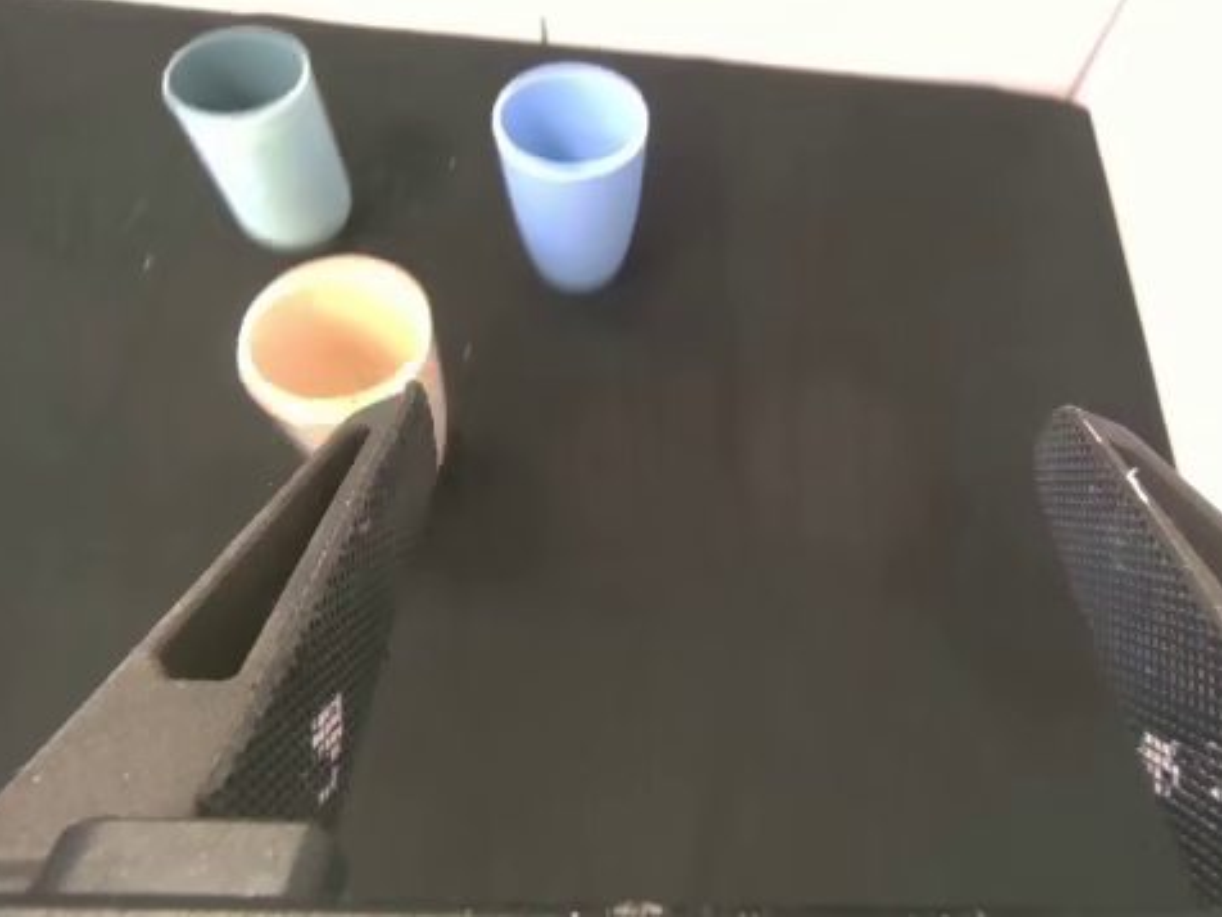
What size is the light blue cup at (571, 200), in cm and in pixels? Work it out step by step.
Physical span ≈ 12.0 cm
Opposite edges: (571, 62), (571, 291)
Span in pixels = 291 − 62 = 229 px
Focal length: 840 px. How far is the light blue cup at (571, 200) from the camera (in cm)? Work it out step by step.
Distance from the camera = focal length × physical span ÷ span in pixels = 840 × 12.0 ÷ 229 = 44.0 cm
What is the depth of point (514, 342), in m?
0.48
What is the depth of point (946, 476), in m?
0.45
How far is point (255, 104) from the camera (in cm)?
46.9
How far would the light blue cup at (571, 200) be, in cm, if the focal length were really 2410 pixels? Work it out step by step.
Distance from the camera = focal length × physical span ÷ span in pixels = 2410 × 12.0 ÷ 229 = 126.3 cm
